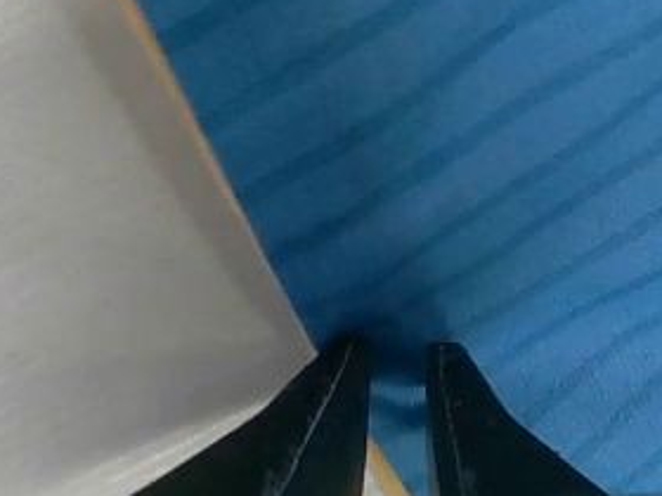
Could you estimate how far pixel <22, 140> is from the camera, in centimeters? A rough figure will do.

12

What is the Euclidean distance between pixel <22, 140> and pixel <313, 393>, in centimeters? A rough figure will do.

5

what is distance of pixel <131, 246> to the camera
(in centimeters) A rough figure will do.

13

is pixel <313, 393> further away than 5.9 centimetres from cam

Yep

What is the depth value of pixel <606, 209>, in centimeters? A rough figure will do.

15

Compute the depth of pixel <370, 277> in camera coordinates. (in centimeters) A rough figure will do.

14

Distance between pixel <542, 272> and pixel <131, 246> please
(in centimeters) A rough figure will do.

6

